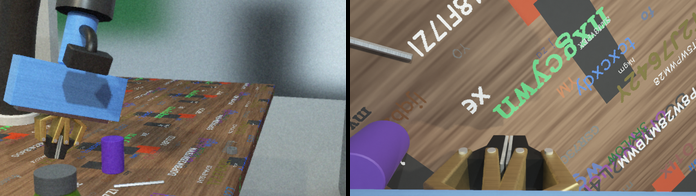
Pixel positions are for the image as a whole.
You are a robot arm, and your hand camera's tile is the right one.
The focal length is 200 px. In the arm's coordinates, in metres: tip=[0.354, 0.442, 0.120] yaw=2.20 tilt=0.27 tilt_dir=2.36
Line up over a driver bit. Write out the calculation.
Driver bit: pixel (380, 48)
Where the gripper would land: (501, 130)
Gap right in the image ~ -0.075 m
Gap up in the image ~ 0.065 m
Image right, in the arm's axes = (cos(yaw), sin(yaw)) = (cos(2.20), sin(2.20)) = (-0.589, 0.808)
Image up, in the arm's axes = (-sin(yaw), cos(yaw)) = (-0.808, -0.589)
Move = gap right * image right + gap up * image up = -0.075 * (-0.589, 0.808) + 0.065 * (-0.808, -0.589) = (-0.008, -0.099) m
Target = tip + move = (0.354, 0.442) + (-0.008, -0.099) = (0.346, 0.343) m
Distance to move = sqrt((-0.008)**2 + (-0.099)**2) = 0.099 m
Already lined up (within 0.02 m)? 0.099 >= 0.02, so no
